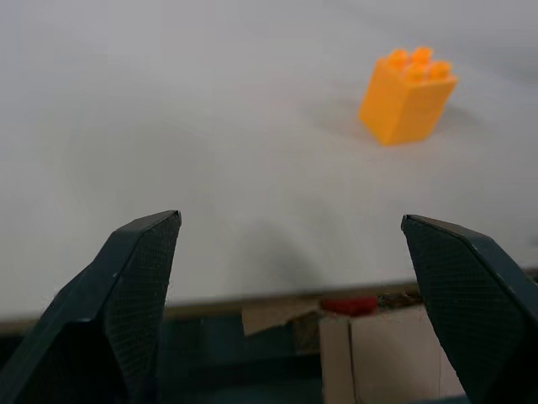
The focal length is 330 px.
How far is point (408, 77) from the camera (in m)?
0.167
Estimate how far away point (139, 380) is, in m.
0.069
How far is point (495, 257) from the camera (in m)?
0.067
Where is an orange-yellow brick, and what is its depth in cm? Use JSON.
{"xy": [409, 88], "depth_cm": 16.4}
